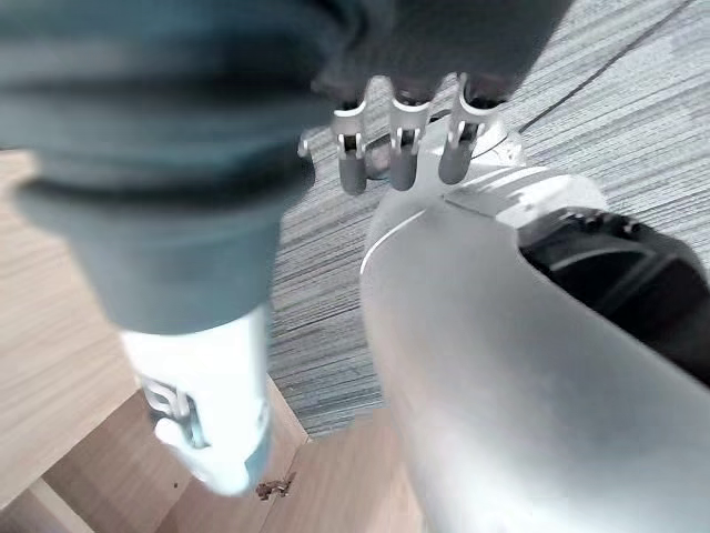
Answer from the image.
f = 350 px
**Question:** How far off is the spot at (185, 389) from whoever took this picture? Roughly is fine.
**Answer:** 9 centimetres.

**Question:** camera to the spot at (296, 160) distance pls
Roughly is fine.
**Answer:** 7 centimetres.

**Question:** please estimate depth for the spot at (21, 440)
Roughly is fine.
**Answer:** 32 centimetres.

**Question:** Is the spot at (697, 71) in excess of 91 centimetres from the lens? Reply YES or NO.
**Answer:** NO.

